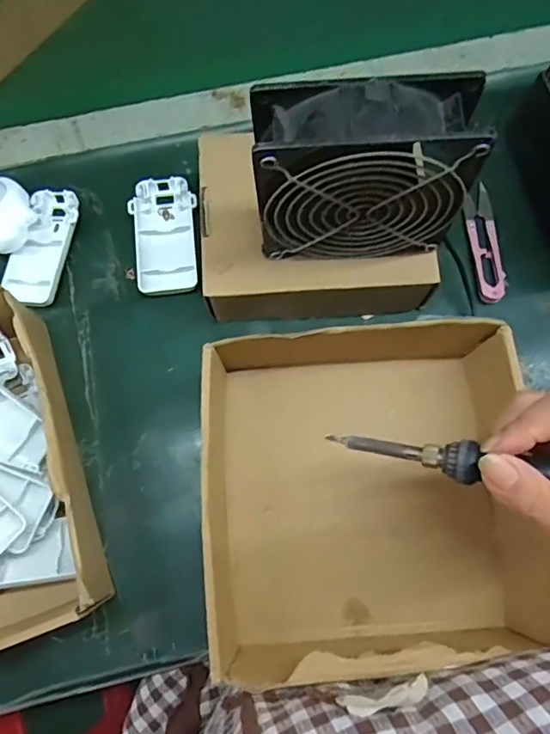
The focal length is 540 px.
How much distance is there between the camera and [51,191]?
43.7 centimetres

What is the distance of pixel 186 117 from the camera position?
0.45m

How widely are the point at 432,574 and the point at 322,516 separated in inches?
3.35

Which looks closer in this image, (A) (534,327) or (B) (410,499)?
(B) (410,499)

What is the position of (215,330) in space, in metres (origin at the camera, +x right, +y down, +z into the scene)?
(-0.046, -0.028, 0.416)

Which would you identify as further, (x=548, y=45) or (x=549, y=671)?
(x=548, y=45)

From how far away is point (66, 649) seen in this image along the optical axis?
36.5 cm

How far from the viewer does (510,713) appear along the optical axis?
0.23 meters

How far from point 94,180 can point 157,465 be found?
24.2 cm

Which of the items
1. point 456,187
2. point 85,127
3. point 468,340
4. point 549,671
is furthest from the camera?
point 85,127

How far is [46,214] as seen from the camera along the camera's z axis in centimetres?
43.9

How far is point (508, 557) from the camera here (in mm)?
372

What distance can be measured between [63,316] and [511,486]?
0.33 meters

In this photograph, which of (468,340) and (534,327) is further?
(534,327)

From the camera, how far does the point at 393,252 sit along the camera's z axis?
373mm

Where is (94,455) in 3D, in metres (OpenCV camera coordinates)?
(-0.131, 0.064, 0.394)

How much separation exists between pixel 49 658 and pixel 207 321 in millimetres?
257

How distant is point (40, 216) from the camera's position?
436 millimetres

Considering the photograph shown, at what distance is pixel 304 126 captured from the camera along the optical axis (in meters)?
0.28

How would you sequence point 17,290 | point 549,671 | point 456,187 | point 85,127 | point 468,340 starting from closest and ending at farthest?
point 549,671 < point 456,187 < point 468,340 < point 17,290 < point 85,127

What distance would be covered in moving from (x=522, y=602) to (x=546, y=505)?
0.490 feet

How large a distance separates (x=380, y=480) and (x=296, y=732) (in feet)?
0.56

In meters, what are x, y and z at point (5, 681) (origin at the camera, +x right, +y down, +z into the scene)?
(-0.180, 0.210, 0.364)
